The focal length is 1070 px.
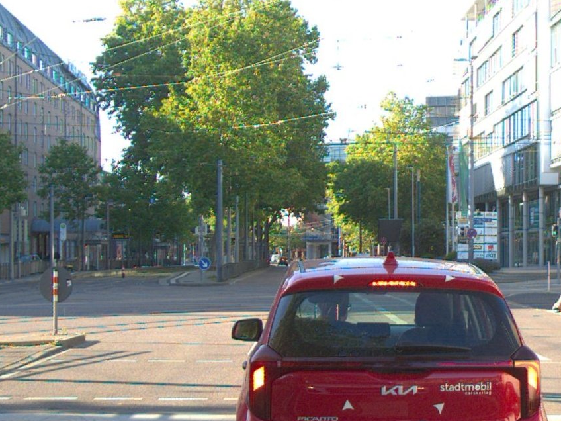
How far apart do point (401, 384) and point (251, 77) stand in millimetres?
60903

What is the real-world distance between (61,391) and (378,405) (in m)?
7.69

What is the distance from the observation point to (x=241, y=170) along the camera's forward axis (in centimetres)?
6566

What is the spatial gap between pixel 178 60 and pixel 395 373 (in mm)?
77685

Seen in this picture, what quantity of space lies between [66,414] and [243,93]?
52489 mm

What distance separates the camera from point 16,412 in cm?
1053

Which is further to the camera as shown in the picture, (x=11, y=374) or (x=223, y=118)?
(x=223, y=118)

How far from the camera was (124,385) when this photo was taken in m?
12.6

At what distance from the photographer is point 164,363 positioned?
49.7 ft

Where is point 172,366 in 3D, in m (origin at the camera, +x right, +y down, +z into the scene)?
(-1.45, 2.01, 14.69)

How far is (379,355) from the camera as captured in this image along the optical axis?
511 cm

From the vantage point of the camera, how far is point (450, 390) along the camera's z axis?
500 centimetres

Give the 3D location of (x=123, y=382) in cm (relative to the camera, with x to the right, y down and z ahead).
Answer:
(-184, 194, 1289)

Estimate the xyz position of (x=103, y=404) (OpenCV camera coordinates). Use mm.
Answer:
(-1784, 1884, 11101)

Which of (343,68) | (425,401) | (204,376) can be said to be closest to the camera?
(425,401)

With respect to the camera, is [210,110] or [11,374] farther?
[210,110]

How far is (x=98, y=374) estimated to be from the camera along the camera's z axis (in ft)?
44.7

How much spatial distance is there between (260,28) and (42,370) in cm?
6710

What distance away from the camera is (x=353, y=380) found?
5029 millimetres

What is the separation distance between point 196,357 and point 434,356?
1117 centimetres

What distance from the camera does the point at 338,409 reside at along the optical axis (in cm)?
505

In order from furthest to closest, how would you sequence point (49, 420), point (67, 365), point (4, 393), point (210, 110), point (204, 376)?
1. point (210, 110)
2. point (67, 365)
3. point (204, 376)
4. point (4, 393)
5. point (49, 420)
